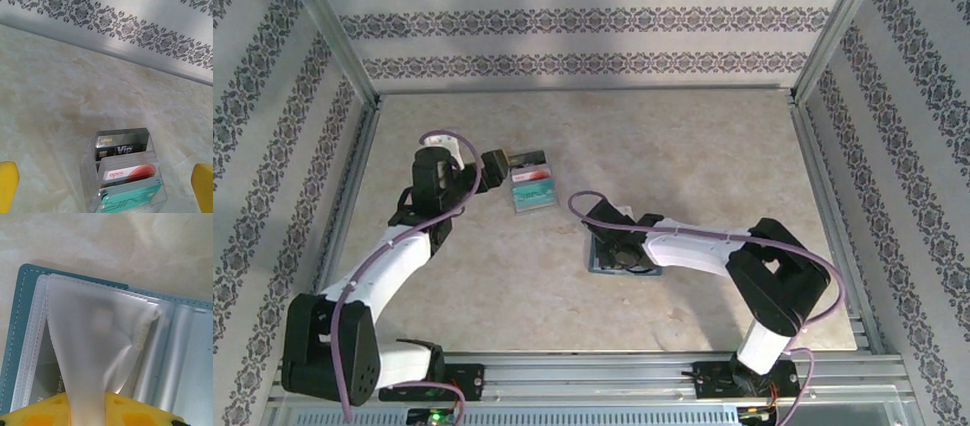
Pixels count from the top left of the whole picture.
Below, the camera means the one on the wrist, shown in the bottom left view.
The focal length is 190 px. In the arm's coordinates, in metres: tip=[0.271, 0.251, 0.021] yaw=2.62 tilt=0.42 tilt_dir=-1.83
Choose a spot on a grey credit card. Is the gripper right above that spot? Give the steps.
Grey credit card: pixel (47, 378)
Going straight down, the gripper lands at: (89, 401)
Error right in the image: about -0.021 m
Error up in the image: about 0.011 m
Image right, in the arm's axes = (cos(yaw), sin(yaw)) = (cos(2.62), sin(2.62)) = (-0.867, 0.498)
Image up, in the arm's axes = (-sin(yaw), cos(yaw)) = (-0.498, -0.867)
Move = error right * image right + error up * image up = -0.021 * (-0.867, 0.498) + 0.011 * (-0.498, -0.867) = (0.013, -0.020) m
New position = tip + move = (0.271, 0.251) + (0.013, -0.020) = (0.284, 0.231) m
Length of the move = sqrt(0.013^2 + (-0.020)^2) = 0.024 m
Lined up (within 0.02 m)? 0.024 >= 0.02, so no
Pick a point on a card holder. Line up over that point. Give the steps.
Card holder: pixel (10, 357)
Going straight down, the gripper lands at: (89, 401)
Error right in the image: about -0.044 m
Error up in the image: about 0.020 m
Image right, in the arm's axes = (cos(yaw), sin(yaw)) = (cos(2.62), sin(2.62)) = (-0.867, 0.498)
Image up, in the arm's axes = (-sin(yaw), cos(yaw)) = (-0.498, -0.867)
Move = error right * image right + error up * image up = -0.044 * (-0.867, 0.498) + 0.020 * (-0.498, -0.867) = (0.028, -0.039) m
New position = tip + move = (0.271, 0.251) + (0.028, -0.039) = (0.299, 0.212) m
Length of the move = sqrt(0.028^2 + (-0.039)^2) = 0.048 m
Lined up to begin with (within 0.02 m)? 0.048 >= 0.02, so no
